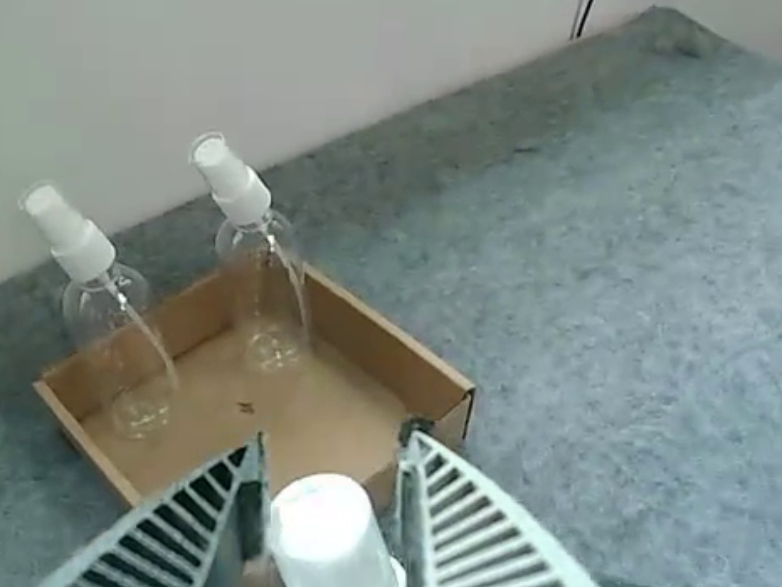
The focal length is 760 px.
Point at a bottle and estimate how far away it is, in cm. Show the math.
Location: (108, 296)
Edges: (67, 320), (148, 289)
Size in pixels = √((148 − 67)² + (320 − 289)²) = 87 px
True size ≈ 3.9 cm
Distance = focal length × true size ÷ size in pixels = 760 × 3.9 ÷ 87 = 34.1 cm
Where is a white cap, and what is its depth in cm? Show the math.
Location: (83, 248)
Edges: (32, 188), (101, 273)
Size in pixels = √((101 − 32)² + (273 − 188)²) = 109 px
True size ≈ 4.3 cm
Distance = focal length × true size ÷ size in pixels = 760 × 4.3 ÷ 109 = 30.0 cm
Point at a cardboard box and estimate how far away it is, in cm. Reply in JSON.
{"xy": [333, 419], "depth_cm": 39.7}
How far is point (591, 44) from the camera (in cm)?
65.2
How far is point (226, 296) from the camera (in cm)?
43.5
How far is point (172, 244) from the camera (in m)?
0.506
